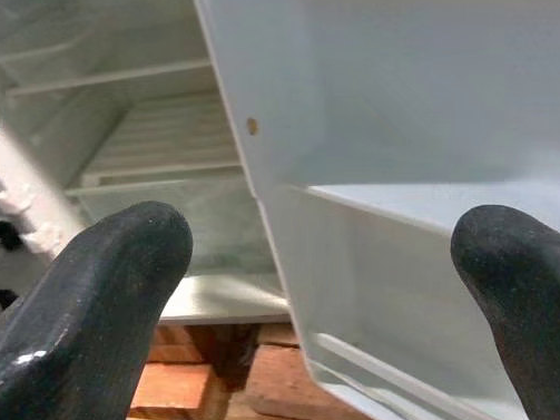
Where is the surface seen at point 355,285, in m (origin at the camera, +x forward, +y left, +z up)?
(0.526, -0.087, -0.087)

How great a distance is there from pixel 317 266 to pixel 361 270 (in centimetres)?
6.0

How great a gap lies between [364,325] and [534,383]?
51.4 cm

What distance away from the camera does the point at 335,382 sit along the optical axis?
55.3 centimetres

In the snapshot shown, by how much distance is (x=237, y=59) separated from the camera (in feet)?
1.04

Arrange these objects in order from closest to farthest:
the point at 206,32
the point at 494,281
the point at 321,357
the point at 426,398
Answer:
the point at 494,281 → the point at 206,32 → the point at 426,398 → the point at 321,357

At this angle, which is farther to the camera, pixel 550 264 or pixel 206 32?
pixel 206 32

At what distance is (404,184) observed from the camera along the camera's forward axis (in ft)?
1.11

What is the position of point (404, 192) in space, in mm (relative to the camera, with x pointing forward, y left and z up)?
(335, -92, 13)

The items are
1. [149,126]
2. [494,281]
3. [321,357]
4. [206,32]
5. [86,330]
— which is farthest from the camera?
[149,126]

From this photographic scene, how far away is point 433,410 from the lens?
0.46 m

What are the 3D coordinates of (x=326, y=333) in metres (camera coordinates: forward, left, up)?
(0.530, -0.054, -0.143)

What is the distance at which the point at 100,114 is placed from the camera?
0.82m

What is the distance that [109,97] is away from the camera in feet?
2.78

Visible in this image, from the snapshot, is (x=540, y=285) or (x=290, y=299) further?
(x=290, y=299)

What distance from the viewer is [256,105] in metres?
0.34

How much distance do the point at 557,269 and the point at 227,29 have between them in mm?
278

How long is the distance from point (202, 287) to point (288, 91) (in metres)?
0.53

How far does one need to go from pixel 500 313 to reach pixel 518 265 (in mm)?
12

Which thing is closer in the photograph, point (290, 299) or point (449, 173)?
point (449, 173)

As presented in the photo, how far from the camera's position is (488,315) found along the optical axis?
93mm

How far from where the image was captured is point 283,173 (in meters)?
0.38

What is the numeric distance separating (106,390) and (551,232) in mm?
79
